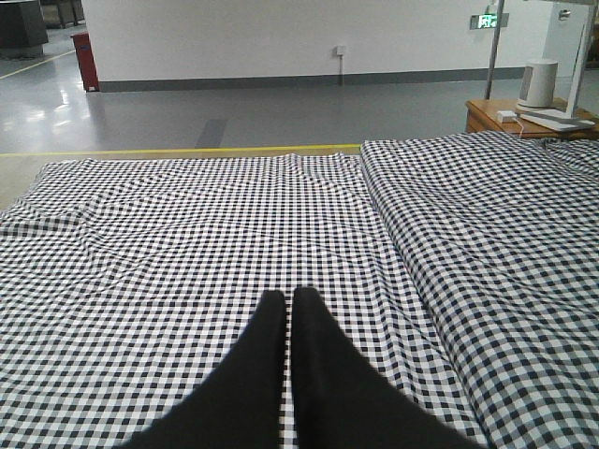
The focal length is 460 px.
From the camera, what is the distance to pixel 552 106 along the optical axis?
183.8 centimetres

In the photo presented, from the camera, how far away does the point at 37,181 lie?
4.576 ft

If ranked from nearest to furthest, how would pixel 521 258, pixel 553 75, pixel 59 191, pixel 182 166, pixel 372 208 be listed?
1. pixel 521 258
2. pixel 372 208
3. pixel 59 191
4. pixel 182 166
5. pixel 553 75

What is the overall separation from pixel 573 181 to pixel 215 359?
86.3cm

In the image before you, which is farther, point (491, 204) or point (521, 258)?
point (491, 204)

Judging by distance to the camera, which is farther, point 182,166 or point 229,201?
point 182,166

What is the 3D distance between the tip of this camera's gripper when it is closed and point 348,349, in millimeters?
37

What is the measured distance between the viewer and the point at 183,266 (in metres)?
0.941

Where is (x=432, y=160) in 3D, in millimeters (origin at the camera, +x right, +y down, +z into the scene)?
(382, -120, 1235)

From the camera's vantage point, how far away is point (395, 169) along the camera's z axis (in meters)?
1.220

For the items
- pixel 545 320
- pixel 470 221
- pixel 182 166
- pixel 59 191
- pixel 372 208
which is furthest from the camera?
pixel 182 166

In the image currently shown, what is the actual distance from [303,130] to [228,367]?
11.055 ft

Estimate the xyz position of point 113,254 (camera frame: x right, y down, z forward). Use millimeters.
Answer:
(-375, 106, 996)

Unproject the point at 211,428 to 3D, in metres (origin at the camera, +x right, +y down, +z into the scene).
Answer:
(-0.010, 0.030, 0.062)

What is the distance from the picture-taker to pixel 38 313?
0.832 meters

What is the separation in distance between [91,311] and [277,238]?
399mm

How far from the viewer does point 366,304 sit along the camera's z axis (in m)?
0.816

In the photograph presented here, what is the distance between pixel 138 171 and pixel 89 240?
1.354 ft

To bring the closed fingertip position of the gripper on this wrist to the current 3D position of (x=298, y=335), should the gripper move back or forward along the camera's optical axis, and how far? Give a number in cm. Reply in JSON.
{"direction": "back", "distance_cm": 2.4}

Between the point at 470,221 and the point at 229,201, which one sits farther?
the point at 229,201

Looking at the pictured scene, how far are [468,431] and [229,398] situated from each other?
618 mm

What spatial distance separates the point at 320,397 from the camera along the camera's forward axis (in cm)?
7.1

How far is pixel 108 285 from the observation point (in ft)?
2.934

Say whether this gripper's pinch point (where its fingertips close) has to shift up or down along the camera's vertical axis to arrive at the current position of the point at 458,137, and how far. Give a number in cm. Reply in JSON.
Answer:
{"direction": "up", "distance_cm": 22.8}

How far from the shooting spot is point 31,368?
706 millimetres

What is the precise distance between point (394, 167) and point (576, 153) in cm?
52.6

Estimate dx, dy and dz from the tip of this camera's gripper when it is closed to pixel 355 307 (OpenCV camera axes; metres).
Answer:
(0.115, 0.148, 0.690)
